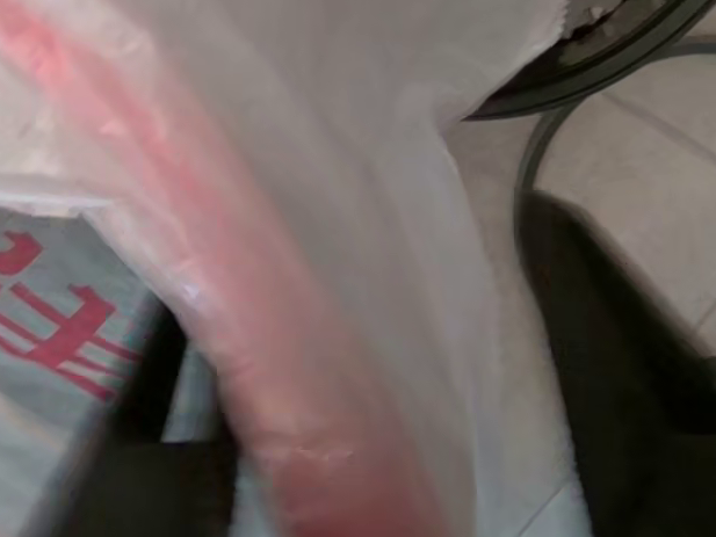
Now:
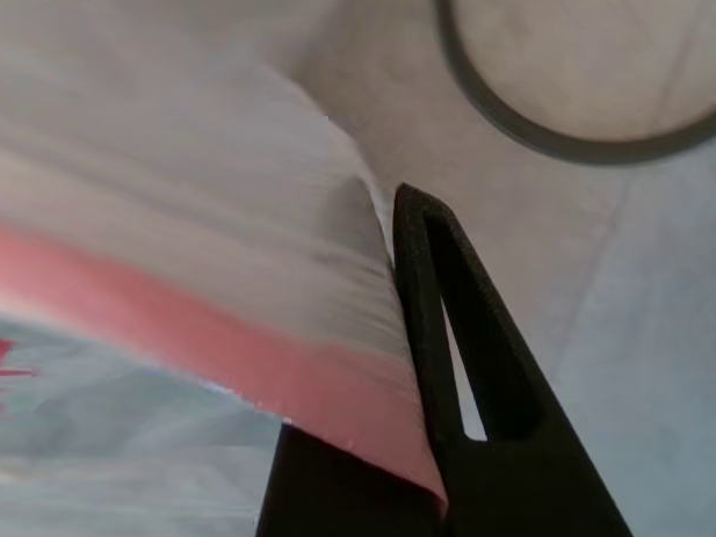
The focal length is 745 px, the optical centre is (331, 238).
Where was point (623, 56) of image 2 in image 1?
[672, 276]
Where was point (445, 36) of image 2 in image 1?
[518, 202]
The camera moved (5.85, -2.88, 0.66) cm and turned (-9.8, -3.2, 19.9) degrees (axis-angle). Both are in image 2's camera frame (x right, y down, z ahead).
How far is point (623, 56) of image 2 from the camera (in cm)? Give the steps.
Same point in image 1: (672, 276)
Lens distortion: small
Without the rotation = (672, 276) rotated by (9.8, 3.2, -19.9) degrees = (700, 18)
Shift in x = 700 - 623 = 77 px
Pixels from centre = 700 - 331 = 369 px
Depth = (focal length · move right - pixels from centre · move ahead) / shift = (745 · 5.85 - 369 · 0.66) / 77 = (4358.25 - 243.54) / 77 = 4114.71 / 77 = 53.4 cm
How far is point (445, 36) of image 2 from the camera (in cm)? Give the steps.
Same point in image 1: (518, 202)
Lens distortion: small
Without the rotation = (518, 202) rotated by (9.8, 3.2, -19.9) degrees = (521, 0)
Shift in x = 521 - 445 = 76 px
Pixels from centre = 521 - 331 = 190 px
Depth = (focal length · move right - pixels from centre · move ahead) / shift = (745 · 5.85 - 190 · 0.66) / 76 = (4358.25 - 125.4) / 76 = 4232.85 / 76 = 55.7 cm
